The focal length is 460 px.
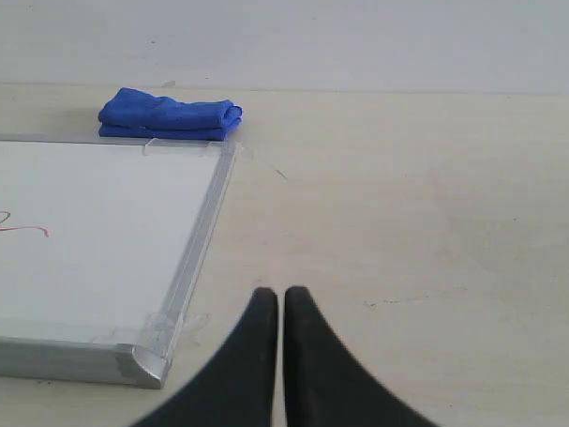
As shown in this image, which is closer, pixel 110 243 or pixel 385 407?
pixel 385 407

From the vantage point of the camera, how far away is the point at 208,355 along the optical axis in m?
0.316

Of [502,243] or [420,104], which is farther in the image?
[420,104]

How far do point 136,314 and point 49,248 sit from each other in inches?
4.60

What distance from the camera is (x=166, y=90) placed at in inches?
26.10

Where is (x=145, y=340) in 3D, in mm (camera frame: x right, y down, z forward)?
(-95, 86, 322)

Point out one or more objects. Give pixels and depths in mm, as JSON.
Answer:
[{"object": "cloth", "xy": [172, 115], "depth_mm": 531}]

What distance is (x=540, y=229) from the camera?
412 mm

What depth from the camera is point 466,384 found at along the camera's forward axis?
296 millimetres

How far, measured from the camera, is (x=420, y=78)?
63.0cm

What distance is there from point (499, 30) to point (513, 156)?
185mm

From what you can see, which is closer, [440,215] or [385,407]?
[385,407]

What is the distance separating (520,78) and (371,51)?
0.666 ft

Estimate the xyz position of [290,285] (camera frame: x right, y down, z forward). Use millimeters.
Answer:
(4, 56, 363)

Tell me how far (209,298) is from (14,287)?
15.1 cm

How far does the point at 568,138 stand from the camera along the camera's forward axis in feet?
1.775

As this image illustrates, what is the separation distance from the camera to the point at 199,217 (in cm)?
42.5

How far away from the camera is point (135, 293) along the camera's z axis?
355 millimetres
